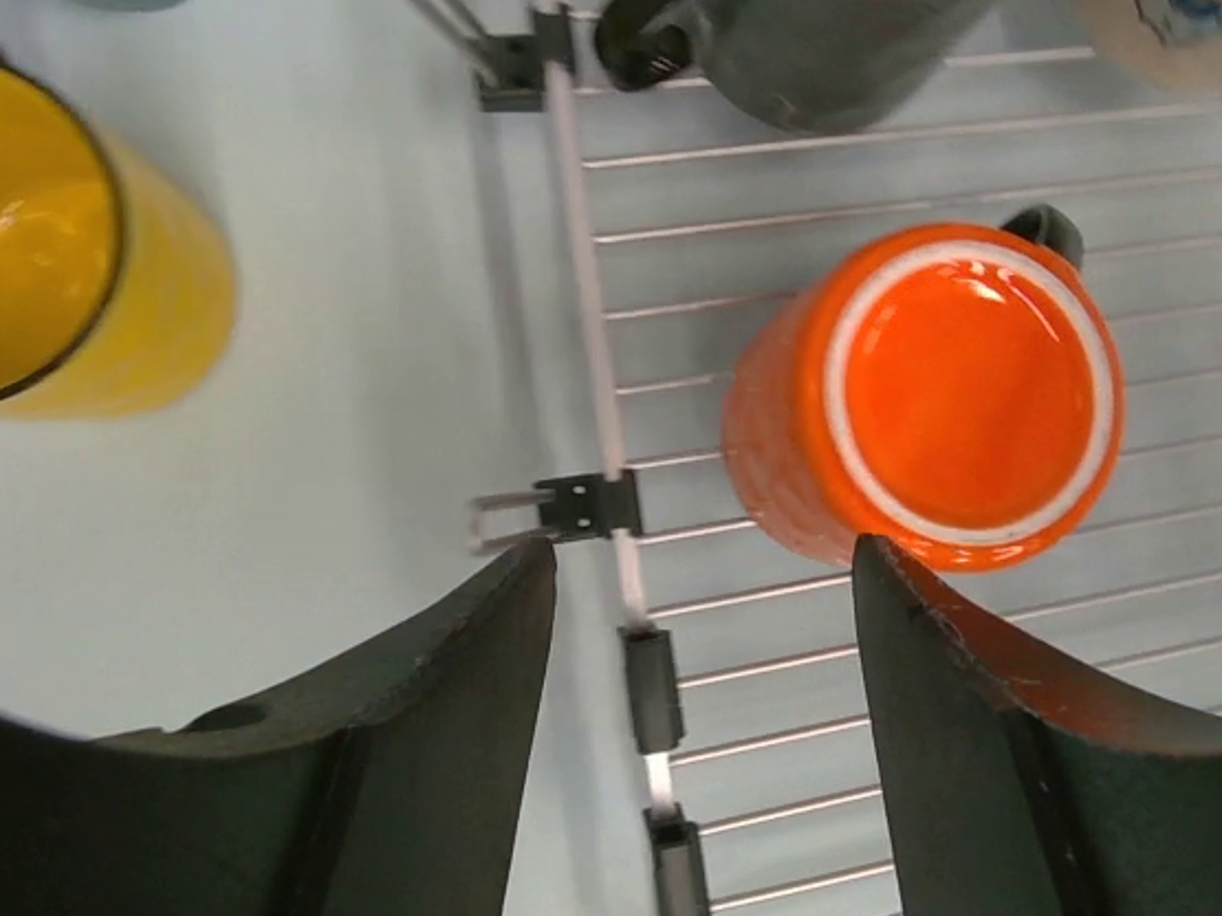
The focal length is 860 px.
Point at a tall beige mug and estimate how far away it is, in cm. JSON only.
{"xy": [1185, 1], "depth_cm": 25.7}
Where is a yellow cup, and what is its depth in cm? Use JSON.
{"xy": [115, 269], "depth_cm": 20.4}
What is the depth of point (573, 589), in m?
0.30
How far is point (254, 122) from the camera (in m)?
0.29
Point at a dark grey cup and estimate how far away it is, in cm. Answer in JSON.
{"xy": [815, 18], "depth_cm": 21.4}
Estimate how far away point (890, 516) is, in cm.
19.0
